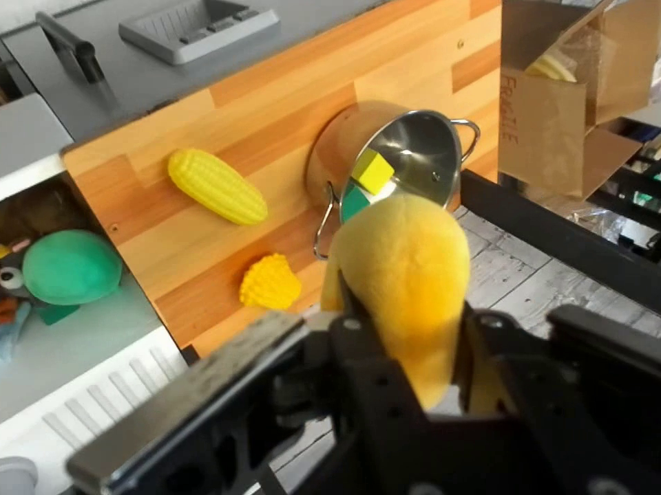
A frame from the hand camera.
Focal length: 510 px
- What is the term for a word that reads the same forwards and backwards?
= A palindrome.
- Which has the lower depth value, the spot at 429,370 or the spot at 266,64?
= spot at 429,370
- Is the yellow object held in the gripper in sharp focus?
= No, it is somewhat blurry.
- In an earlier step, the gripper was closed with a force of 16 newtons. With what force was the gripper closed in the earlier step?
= 16 newtons.
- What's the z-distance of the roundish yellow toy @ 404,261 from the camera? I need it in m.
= 0.147
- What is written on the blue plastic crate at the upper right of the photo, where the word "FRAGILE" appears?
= The word is on a brown cardboard box, not a blue crate.
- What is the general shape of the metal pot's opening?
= The opening of the metal pot is round.
